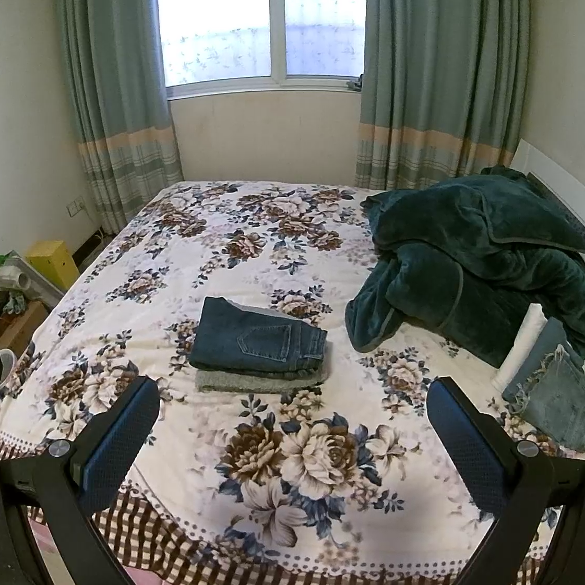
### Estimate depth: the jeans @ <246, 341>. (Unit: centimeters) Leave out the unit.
73

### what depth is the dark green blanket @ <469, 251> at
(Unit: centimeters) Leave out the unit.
75

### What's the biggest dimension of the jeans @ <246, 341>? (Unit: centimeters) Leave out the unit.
30

